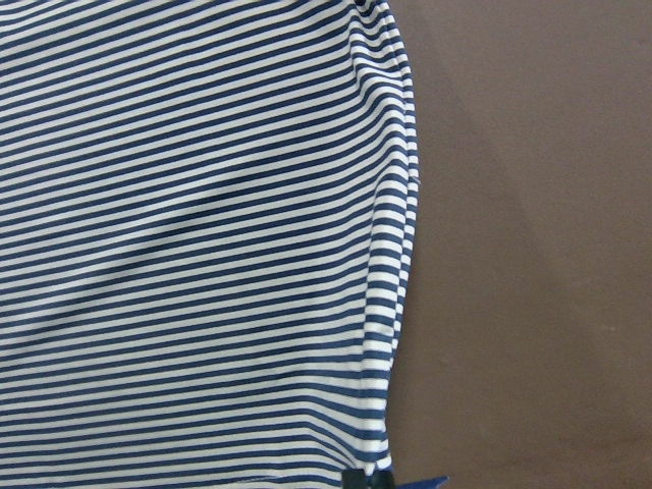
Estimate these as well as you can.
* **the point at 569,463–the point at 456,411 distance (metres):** 0.056
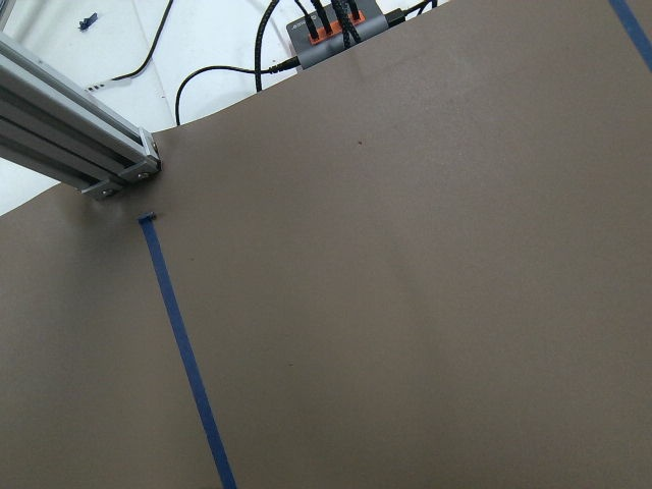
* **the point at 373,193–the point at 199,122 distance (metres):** 0.159
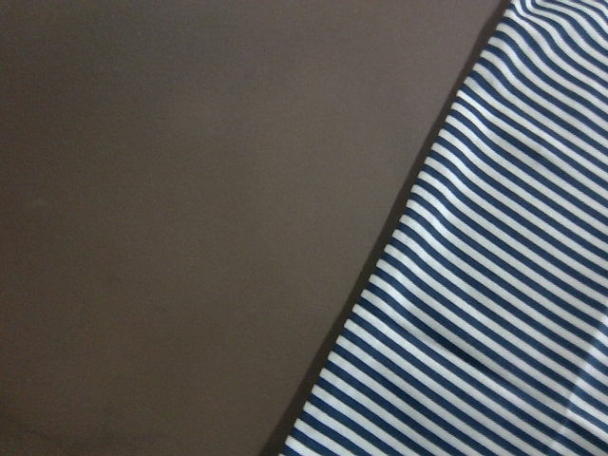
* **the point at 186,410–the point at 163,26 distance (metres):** 0.152
